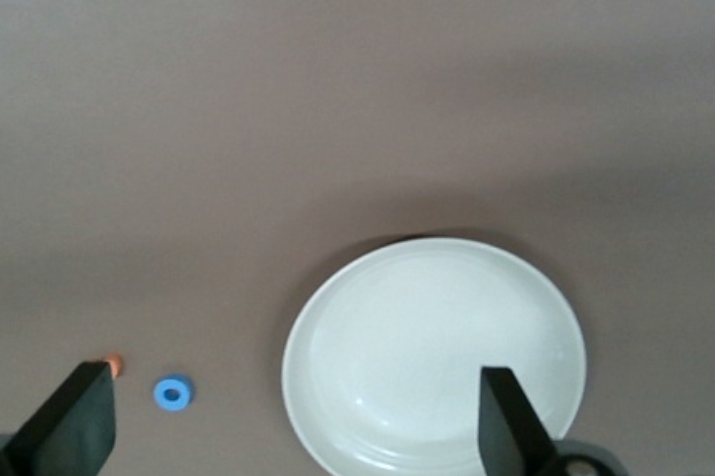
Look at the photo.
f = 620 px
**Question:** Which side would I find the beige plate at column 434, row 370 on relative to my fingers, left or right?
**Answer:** Right

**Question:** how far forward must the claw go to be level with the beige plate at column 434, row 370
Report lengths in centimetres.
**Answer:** About 25.0 cm

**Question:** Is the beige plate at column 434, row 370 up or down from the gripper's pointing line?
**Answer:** Down

